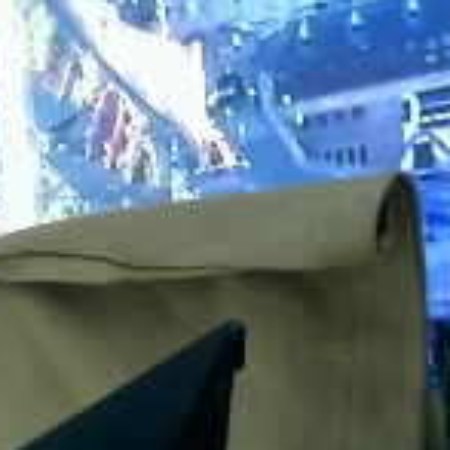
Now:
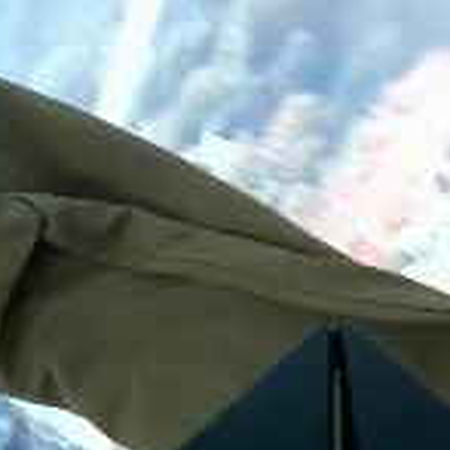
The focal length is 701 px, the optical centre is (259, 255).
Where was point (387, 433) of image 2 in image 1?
on the gripper
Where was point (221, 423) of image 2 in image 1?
on the gripper
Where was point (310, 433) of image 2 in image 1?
on the gripper
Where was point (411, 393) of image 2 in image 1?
on the gripper
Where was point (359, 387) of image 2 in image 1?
on the gripper
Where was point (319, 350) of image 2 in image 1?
on the gripper
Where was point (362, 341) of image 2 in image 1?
on the gripper
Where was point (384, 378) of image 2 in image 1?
on the gripper
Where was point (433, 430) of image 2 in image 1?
on the gripper
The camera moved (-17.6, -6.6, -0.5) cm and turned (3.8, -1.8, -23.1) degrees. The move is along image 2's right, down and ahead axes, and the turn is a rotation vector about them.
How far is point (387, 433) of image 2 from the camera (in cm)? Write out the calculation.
In image 1: it moves with the camera, so can't triangulate
Depth by eye: about 11.0 cm
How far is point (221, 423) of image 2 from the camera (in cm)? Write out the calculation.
In image 1: it moves with the camera, so can't triangulate
Depth by eye: about 11.3 cm
